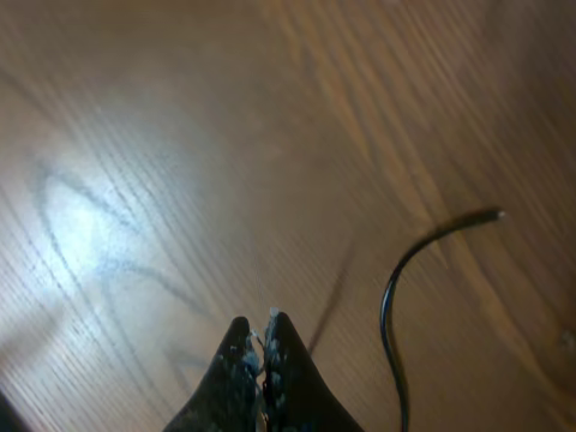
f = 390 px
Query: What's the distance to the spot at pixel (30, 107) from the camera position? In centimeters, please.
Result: 29.7
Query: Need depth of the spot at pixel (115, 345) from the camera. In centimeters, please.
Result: 32.4
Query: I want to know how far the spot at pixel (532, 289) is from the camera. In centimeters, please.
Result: 33.1
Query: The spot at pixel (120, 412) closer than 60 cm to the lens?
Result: Yes
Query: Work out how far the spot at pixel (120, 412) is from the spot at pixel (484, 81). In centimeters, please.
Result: 40.7
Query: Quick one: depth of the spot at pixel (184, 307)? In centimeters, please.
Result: 32.2
